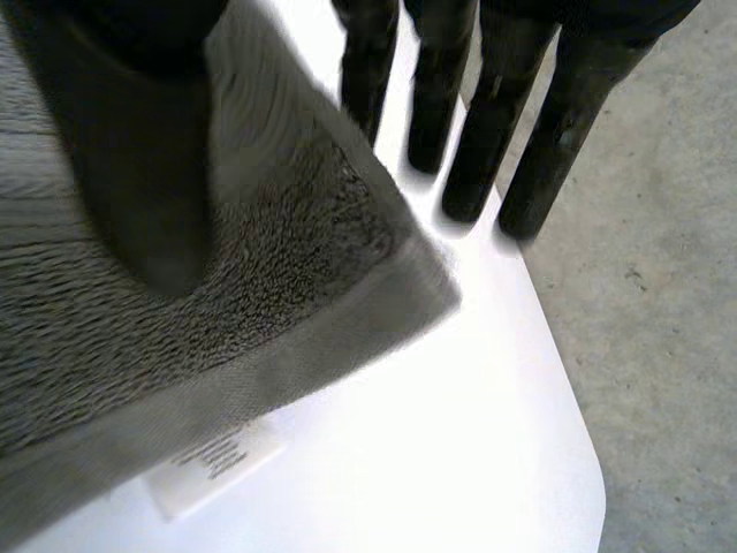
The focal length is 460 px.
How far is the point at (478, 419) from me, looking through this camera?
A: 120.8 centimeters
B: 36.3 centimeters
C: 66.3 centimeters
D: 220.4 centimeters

B

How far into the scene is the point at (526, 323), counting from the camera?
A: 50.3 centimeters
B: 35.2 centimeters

A

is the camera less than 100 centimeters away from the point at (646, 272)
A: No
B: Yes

B

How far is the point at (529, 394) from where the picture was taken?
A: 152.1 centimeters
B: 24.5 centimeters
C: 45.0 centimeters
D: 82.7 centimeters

C

